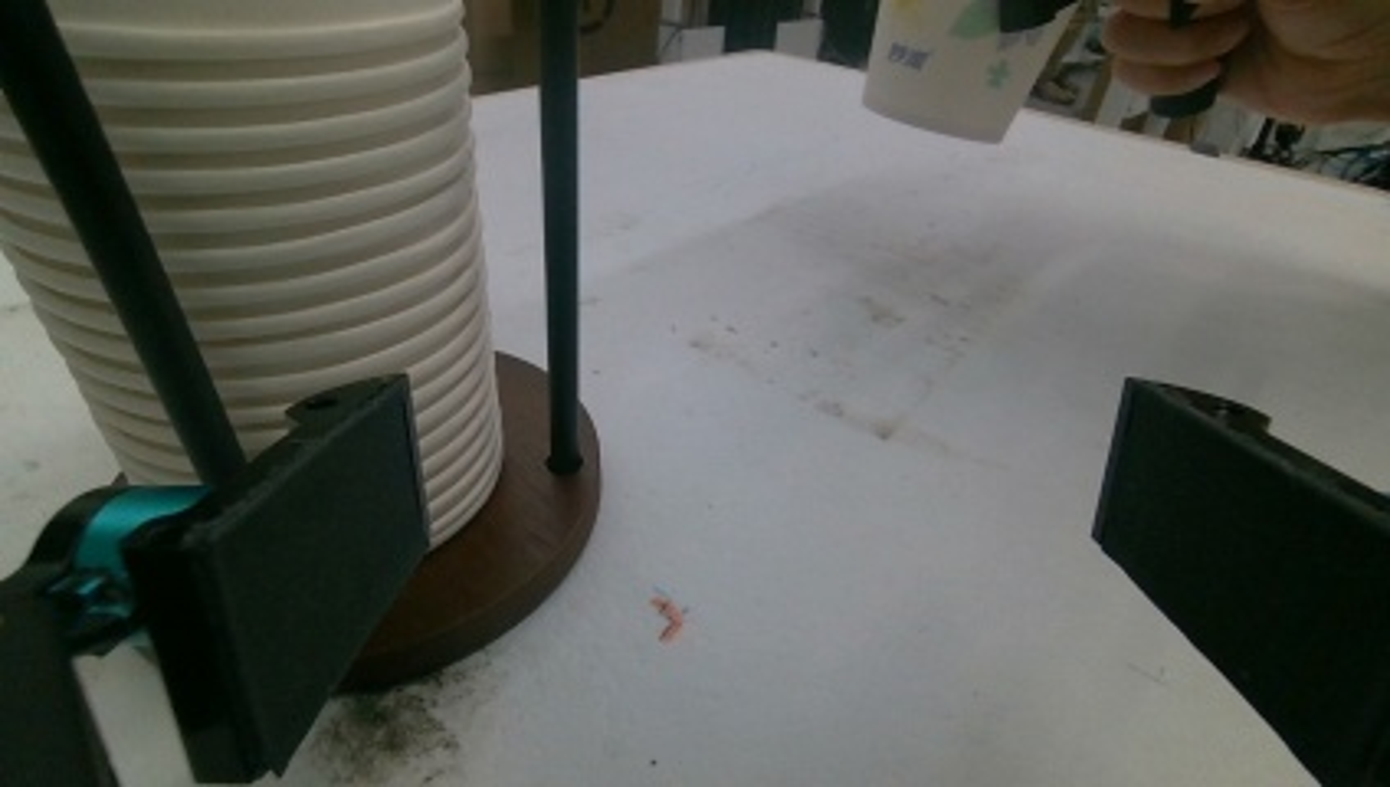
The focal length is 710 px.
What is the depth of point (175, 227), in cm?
9.3
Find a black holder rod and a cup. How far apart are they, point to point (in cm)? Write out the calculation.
Black holder rod: pixel (44, 93), depth ≈ 7.1 cm
Cup: pixel (952, 70), depth ≈ 23.7 cm
Offset across the image ≈ 17.0 cm
Depth offset = 23.7 − 7.1 = 16.6 cm
Distance = √(offset across the image² + depth offset²) = √(17.0² + 16.6²) = 23.8 cm
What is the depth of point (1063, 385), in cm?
24.1
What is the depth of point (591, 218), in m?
0.323
